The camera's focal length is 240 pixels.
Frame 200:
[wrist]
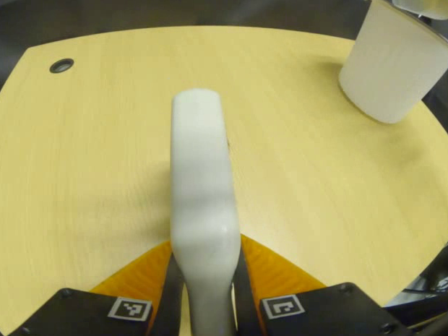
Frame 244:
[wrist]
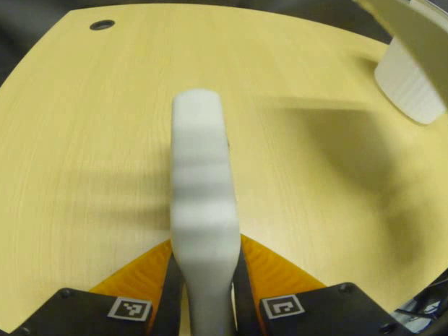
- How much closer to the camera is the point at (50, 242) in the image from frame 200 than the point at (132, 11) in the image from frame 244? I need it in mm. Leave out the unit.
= 212
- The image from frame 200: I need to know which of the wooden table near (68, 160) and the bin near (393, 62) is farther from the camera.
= bin
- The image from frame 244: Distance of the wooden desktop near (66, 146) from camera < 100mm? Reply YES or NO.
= NO
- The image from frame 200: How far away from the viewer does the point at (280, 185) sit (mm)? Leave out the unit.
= 327
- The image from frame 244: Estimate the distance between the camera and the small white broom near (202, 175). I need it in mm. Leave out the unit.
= 131
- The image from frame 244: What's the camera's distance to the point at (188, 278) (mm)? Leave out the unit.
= 111
